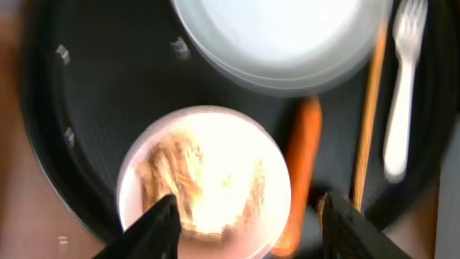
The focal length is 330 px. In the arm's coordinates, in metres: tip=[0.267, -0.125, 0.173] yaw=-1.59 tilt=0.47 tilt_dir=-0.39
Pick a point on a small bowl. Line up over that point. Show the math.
Small bowl: at (214, 123)
Where the gripper would land: (216, 137)
Offset right in the image ≈ -0.001 m
Offset up in the image ≈ 0.011 m
Image right, in the arm's axes = (cos(yaw), sin(yaw)) = (cos(-1.59), sin(-1.59)) = (-0.019, -1.000)
Image up, in the arm's axes = (-sin(yaw), cos(yaw)) = (1.000, -0.019)
Move = offset right * image right + offset up * image up = -0.001 * (-0.019, -1.000) + 0.011 * (1.000, -0.019) = (0.011, 0.001) m
New position = tip + move = (0.267, -0.125) + (0.011, 0.001) = (0.278, -0.124) m
Length of the move = sqrt(0.011^2 + 0.001^2) = 0.011 m
Lined up before moving (within 0.02 m)? 0.011 < 0.02, so yes
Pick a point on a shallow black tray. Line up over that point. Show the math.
Shallow black tray: at (97, 90)
Where the gripper would land: (216, 137)
Offset right in the image ≈ -0.091 m
Offset up in the image ≈ 0.033 m
Image right, in the arm's axes = (cos(yaw), sin(yaw)) = (cos(-1.59), sin(-1.59)) = (-0.019, -1.000)
Image up, in the arm's axes = (-sin(yaw), cos(yaw)) = (1.000, -0.019)
Move = offset right * image right + offset up * image up = -0.091 * (-0.019, -1.000) + 0.033 * (1.000, -0.019) = (0.035, 0.090) m
New position = tip + move = (0.267, -0.125) + (0.035, 0.090) = (0.302, -0.035) m
Length of the move = sqrt(0.035^2 + 0.090^2) = 0.097 m
Lined up before moving (within 0.02 m)? 0.097 >= 0.02, so no
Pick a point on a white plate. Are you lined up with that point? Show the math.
White plate: at (285, 33)
Where the gripper would land: (216, 137)
Offset right in the image ≈ 0.061 m
Offset up in the image ≈ 0.084 m
Image right, in the arm's axes = (cos(yaw), sin(yaw)) = (cos(-1.59), sin(-1.59)) = (-0.019, -1.000)
Image up, in the arm's axes = (-sin(yaw), cos(yaw)) = (1.000, -0.019)
Move = offset right * image right + offset up * image up = 0.061 * (-0.019, -1.000) + 0.084 * (1.000, -0.019) = (0.083, -0.063) m
New position = tip + move = (0.267, -0.125) + (0.083, -0.063) = (0.350, -0.188) m
Length of the move = sqrt(0.083^2 + (-0.063)^2) = 0.104 m
Lined up (within 0.02 m)? 0.104 >= 0.02, so no
